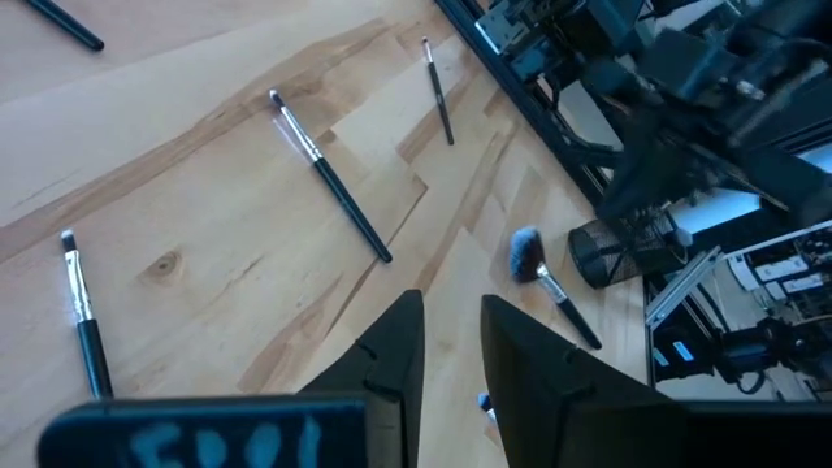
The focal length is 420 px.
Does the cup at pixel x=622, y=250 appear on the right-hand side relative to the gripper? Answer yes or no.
yes

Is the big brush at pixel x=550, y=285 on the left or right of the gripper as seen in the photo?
right

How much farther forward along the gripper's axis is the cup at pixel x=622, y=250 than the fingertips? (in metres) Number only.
0.354

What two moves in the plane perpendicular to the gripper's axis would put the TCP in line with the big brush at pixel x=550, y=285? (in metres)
right by 0.120; down by 0.133

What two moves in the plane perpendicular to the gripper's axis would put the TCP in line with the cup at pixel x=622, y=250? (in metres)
right by 0.222; down by 0.123

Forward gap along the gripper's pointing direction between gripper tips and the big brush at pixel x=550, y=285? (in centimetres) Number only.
28.4

